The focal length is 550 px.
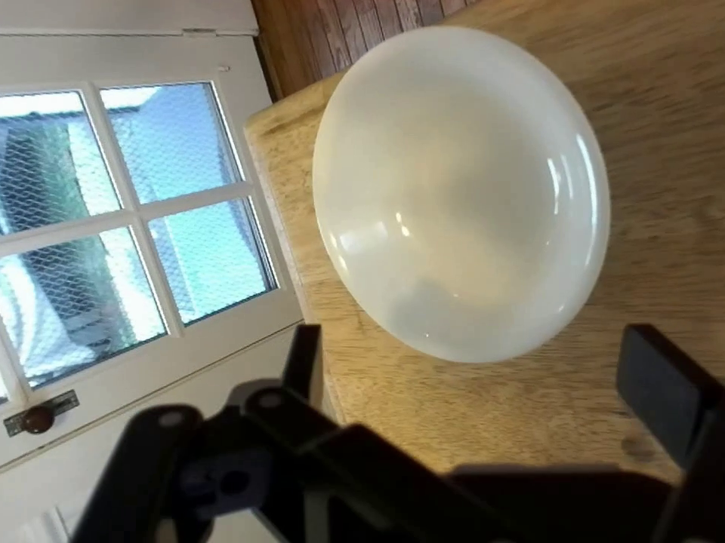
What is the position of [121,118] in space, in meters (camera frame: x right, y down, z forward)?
(-0.537, -0.343, 1.246)

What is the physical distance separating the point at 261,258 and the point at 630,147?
1.289 m

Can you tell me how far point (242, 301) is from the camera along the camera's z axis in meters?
1.376

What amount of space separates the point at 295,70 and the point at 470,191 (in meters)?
1.414

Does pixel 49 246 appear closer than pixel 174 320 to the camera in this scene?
Yes

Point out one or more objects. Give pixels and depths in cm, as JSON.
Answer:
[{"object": "round white bowl", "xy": [455, 195], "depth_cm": 23.9}]

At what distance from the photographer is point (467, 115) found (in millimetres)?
222

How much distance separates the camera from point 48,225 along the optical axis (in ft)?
3.651

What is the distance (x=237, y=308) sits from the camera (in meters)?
1.338

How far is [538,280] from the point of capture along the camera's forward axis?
0.698 ft

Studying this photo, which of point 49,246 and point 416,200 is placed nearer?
point 416,200

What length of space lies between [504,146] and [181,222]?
1187 mm

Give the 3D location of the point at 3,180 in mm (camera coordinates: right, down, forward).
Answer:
(-686, -174, 1071)

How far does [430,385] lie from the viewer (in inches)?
11.99

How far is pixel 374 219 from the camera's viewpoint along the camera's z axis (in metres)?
0.261

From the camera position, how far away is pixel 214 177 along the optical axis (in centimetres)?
139.0

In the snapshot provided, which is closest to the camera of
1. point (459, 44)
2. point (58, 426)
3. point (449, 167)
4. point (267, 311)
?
point (459, 44)

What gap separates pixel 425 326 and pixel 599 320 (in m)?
0.073
